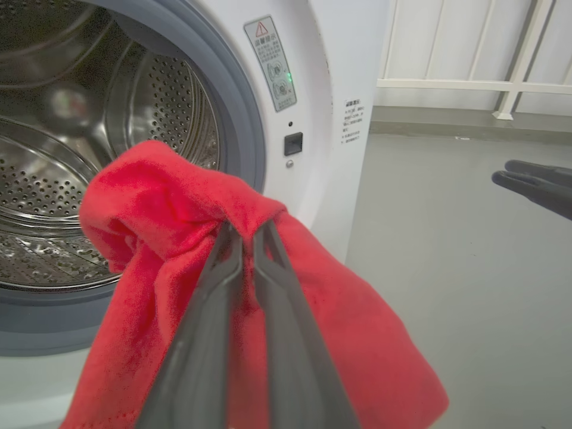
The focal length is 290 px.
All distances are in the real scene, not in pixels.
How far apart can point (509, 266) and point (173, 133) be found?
36.30 inches

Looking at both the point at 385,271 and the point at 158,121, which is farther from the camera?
the point at 385,271

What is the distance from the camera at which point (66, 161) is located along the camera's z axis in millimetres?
519

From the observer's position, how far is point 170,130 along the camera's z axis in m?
0.62

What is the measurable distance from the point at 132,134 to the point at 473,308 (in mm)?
859

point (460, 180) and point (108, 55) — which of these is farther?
point (460, 180)

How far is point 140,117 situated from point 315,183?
421mm

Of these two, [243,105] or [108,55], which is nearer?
[243,105]

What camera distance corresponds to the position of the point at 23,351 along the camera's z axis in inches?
10.19

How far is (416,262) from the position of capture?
850mm

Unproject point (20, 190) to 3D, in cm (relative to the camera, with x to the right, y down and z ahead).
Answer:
(-50.3, -4.4, 49.7)

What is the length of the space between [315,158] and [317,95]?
7.1cm

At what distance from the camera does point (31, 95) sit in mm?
436

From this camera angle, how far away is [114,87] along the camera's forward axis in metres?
0.51

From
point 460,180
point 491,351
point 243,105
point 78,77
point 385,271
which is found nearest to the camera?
point 243,105

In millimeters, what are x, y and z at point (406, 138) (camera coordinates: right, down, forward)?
(579, -370, 1486)

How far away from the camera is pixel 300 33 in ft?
0.83

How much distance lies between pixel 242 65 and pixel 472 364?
69.9 cm

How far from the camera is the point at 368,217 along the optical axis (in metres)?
1.01

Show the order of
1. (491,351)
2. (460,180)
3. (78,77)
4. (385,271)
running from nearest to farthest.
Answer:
(78,77)
(491,351)
(385,271)
(460,180)

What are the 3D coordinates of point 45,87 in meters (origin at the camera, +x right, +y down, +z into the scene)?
(-0.407, -0.215, 0.444)

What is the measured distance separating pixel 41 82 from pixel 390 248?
0.90 meters

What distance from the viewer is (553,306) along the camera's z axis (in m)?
0.73
